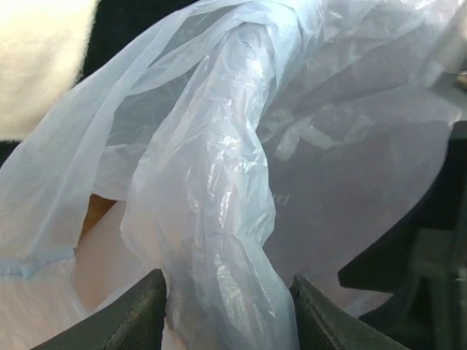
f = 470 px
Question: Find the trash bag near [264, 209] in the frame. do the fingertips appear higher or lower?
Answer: The fingertips are lower in the frame.

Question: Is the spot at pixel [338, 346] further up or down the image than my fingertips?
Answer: The spot at pixel [338, 346] is further down in the image.

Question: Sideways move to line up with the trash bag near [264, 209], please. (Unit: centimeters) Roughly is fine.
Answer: The arm's lateral step to align the jaws with the trash bag near [264, 209] is 1 centimeter to the right.

